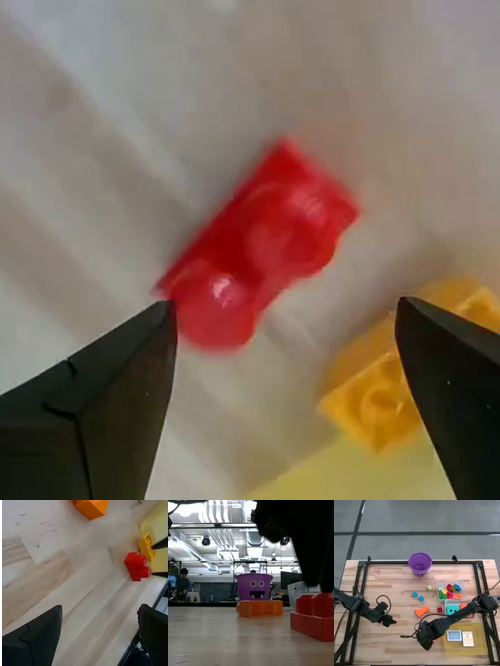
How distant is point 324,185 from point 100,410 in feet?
0.324

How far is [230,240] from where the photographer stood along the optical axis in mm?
139

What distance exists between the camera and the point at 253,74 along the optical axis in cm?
13.5

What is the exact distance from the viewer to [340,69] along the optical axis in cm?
13.2

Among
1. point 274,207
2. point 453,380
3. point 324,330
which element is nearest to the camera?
point 453,380

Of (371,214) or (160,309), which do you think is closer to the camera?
(160,309)

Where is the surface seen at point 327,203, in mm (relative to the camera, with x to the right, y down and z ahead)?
(23, -14, 136)

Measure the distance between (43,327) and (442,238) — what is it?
15.1 centimetres

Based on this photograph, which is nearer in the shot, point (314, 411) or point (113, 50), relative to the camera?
point (113, 50)

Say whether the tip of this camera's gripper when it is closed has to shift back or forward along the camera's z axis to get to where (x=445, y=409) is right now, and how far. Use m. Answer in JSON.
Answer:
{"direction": "back", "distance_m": 0.025}

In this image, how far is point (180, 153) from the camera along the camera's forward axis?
0.478ft

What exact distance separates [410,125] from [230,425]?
134mm

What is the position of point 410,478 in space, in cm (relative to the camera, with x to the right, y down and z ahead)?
(4.9, 7.0, 13.7)

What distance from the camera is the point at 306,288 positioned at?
6.28 inches

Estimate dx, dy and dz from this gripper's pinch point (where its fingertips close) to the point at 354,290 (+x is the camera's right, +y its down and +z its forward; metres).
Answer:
(0.025, -0.004, 0.049)

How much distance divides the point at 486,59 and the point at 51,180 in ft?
0.462

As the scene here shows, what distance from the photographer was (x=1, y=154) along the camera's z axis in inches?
5.97

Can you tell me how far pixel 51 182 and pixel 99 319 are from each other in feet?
0.176

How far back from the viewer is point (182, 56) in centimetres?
13.4

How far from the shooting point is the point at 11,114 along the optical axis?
5.76 inches

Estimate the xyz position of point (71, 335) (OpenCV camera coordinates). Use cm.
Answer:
(-7.0, 3.3, 17.7)

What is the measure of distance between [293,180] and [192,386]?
0.095 meters

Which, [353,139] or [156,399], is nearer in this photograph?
[156,399]

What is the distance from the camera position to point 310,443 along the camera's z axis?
7.31 inches

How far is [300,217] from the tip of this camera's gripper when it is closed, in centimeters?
3.3

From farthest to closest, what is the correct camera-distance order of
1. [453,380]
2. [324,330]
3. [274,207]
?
[324,330] > [274,207] > [453,380]

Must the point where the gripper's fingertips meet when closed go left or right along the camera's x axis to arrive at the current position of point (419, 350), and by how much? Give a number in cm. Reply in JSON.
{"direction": "right", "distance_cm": 2.4}
